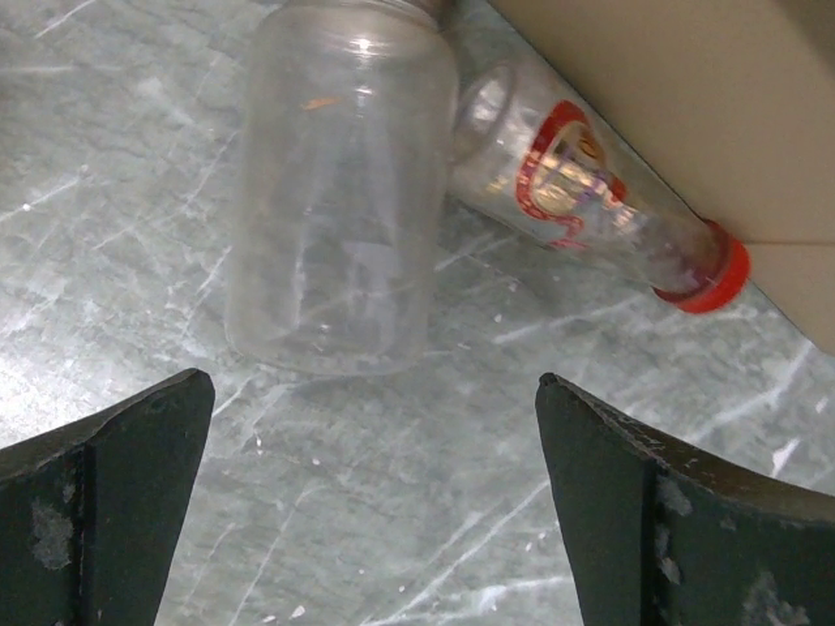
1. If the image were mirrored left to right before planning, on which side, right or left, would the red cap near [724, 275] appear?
Left.
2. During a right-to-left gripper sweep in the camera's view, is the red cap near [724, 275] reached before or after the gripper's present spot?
Before.
